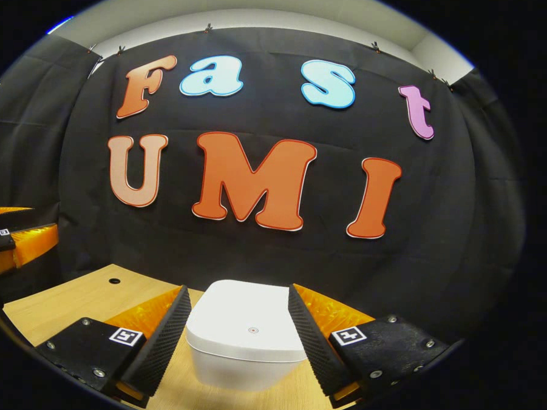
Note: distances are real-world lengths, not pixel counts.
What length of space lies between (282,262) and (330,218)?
22.2cm

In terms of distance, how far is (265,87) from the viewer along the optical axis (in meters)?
0.47

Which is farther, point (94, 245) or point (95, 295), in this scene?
point (94, 245)

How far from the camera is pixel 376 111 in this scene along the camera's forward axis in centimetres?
48.3

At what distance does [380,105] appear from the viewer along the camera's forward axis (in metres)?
0.48

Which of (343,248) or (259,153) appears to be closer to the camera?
(259,153)

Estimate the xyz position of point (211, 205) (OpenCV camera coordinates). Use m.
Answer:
(-0.186, 0.001, 0.564)

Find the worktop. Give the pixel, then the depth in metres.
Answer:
[90,300], 0.354 metres

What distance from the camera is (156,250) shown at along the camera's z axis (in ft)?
2.03

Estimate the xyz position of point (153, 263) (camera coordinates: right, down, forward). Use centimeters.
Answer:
(-47.2, 27.3, 63.8)

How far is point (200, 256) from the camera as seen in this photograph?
617mm

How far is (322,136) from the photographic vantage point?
50.9 centimetres

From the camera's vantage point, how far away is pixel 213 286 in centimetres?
32.7

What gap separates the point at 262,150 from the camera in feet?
1.71

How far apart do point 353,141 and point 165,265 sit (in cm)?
82.1

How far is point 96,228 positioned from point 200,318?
741mm

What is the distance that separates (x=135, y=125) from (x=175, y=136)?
0.615ft
